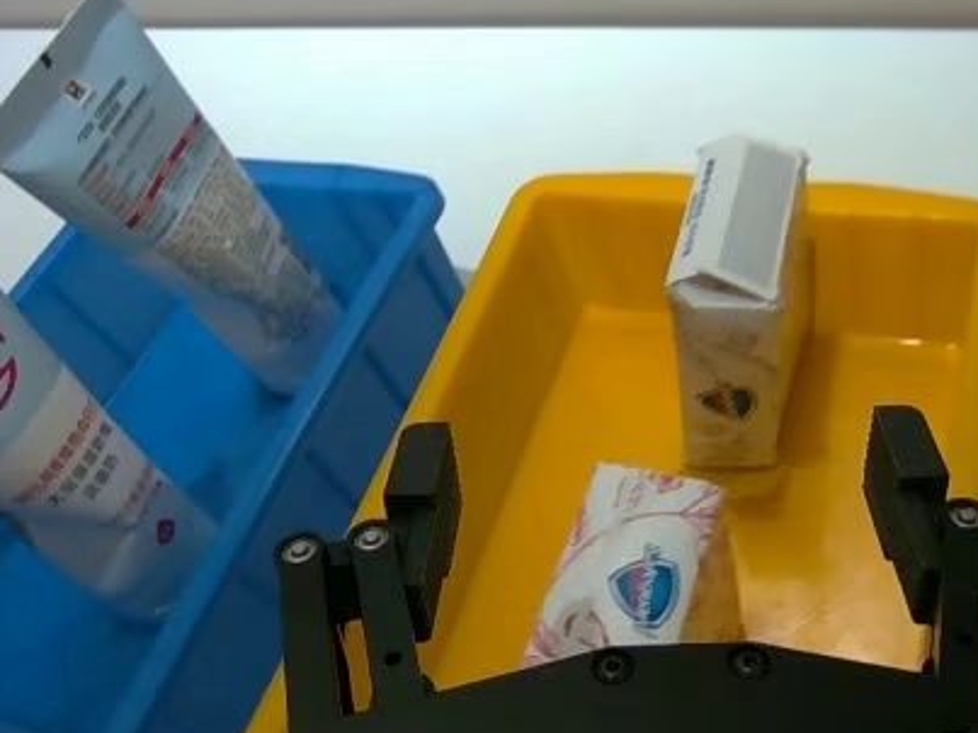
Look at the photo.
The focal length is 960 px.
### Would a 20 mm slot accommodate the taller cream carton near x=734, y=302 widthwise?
no

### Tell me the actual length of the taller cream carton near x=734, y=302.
118 mm

